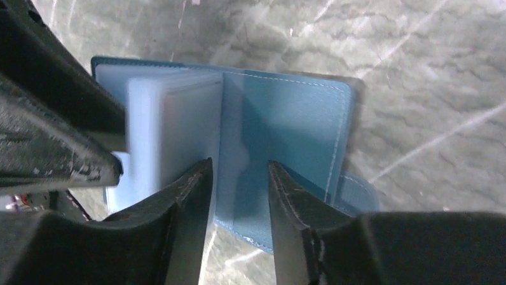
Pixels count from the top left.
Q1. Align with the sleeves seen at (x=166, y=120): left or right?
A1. Left.

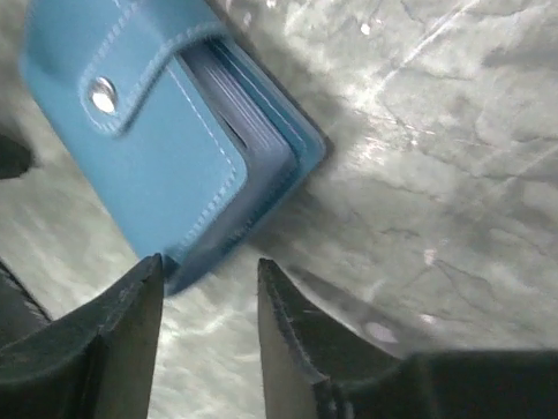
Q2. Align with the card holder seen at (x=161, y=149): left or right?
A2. Left.

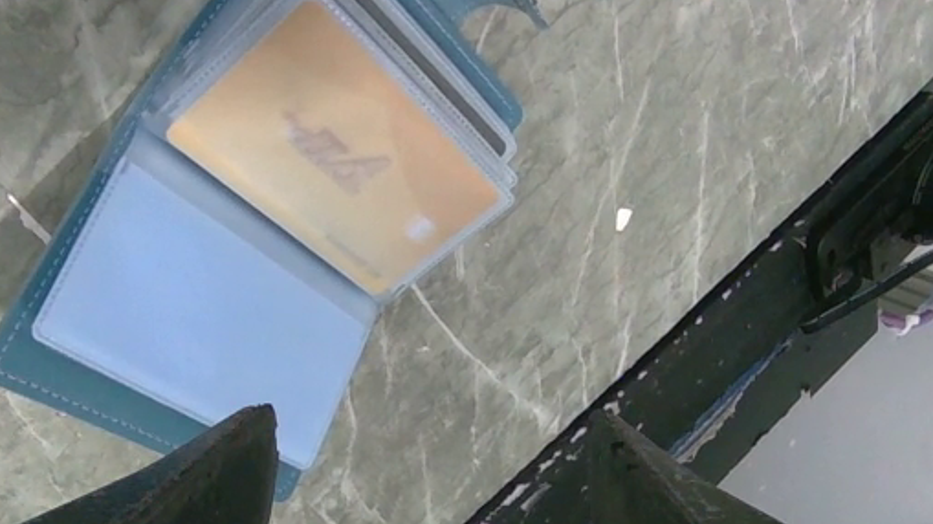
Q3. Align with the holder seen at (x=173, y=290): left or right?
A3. Left.

